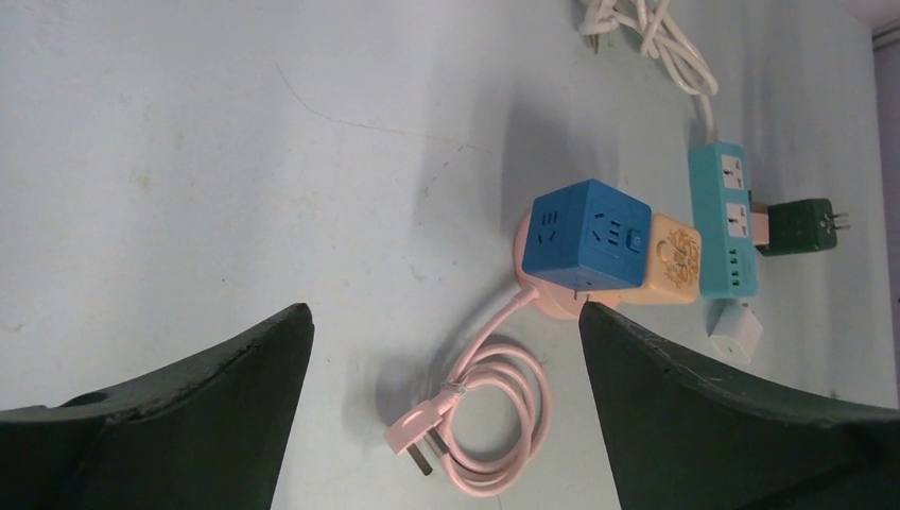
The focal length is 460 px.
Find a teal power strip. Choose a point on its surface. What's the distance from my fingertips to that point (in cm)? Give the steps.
Where the fingertips would meet: pixel (445, 310), depth ≈ 14.9 cm
Teal power strip: pixel (720, 183), depth ≈ 45.3 cm
Forward = object depth − fingertip depth = 45.3 − 14.9 = 30.4 cm
Right of the fingertips ≈ 26.9 cm
Down from the fingertips ≈ -9.0 cm
Total distance = √(forward² + right² + down²) = √(30.4² + 26.9² + (-9.0)²) = 41.6 cm
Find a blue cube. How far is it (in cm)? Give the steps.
Location: (589, 227)
Edge pixels: (529, 225), (645, 246)
Span in pixels = √((645 − 529)² + (246 − 225)²) = 118 px
Real span ≈ 8.0 cm
Depth = focal length × real span / span in pixels = 460 × 8.0 / 118 = 31.2 cm
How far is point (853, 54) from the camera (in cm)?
69.8
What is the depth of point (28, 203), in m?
0.227
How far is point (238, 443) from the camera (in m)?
0.097
